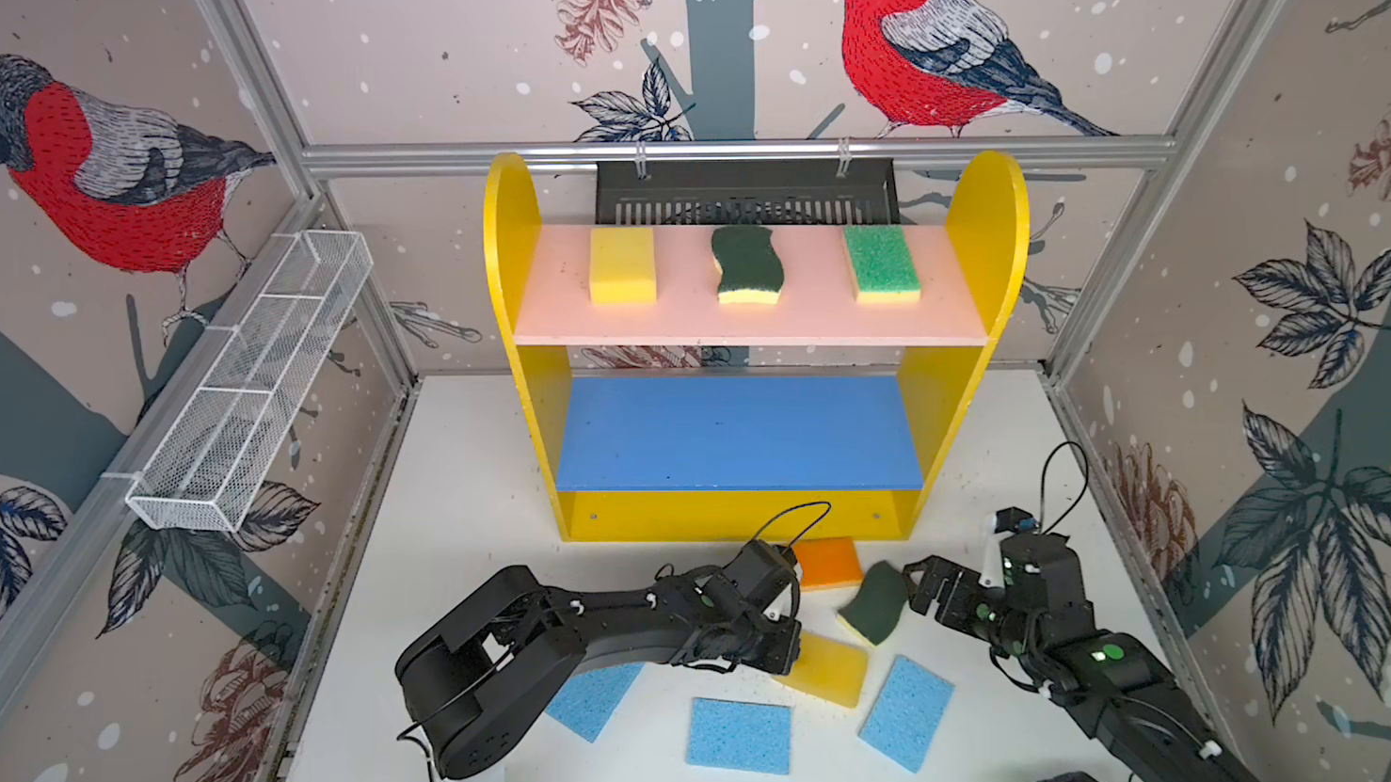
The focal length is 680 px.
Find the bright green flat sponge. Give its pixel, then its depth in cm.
(880, 259), 75.2 cm
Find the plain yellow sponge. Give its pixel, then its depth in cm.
(622, 263), 73.5 cm
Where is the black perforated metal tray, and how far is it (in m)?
(781, 193), 1.086 m
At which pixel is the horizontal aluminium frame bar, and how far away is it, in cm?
(311, 151), 93.5 cm
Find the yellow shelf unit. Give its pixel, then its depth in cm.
(618, 457), 93.2 cm
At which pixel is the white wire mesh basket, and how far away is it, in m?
(215, 453), 0.726 m
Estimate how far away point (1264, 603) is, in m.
0.813
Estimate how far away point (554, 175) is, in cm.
100.1
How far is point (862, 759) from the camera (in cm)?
81.7
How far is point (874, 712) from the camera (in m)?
0.846
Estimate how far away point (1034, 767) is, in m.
0.822
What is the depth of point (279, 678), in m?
0.913
